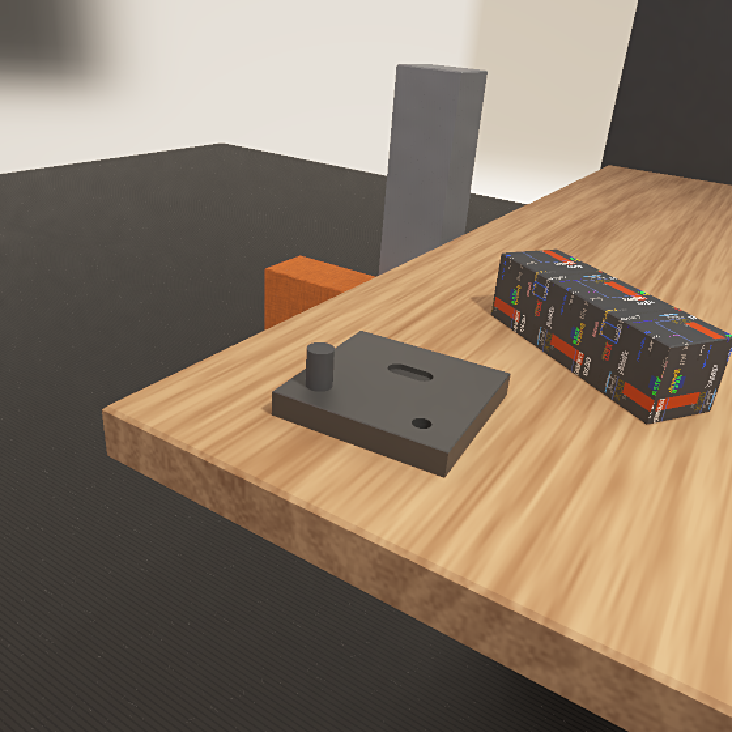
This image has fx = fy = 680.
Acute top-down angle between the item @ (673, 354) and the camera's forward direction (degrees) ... 26
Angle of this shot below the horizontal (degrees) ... 27
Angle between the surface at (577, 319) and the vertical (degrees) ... 0
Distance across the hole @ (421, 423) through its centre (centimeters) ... 0.9
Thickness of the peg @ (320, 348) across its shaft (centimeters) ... 1.3
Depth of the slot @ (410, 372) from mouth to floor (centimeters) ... 0.3
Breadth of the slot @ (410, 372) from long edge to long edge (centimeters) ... 1.1
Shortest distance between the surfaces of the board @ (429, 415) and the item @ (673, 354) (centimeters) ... 5.2
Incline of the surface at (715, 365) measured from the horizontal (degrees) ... 90
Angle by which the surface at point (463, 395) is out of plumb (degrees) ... 90
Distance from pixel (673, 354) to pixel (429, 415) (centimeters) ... 12.3
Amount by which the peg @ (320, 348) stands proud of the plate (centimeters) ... 2.0
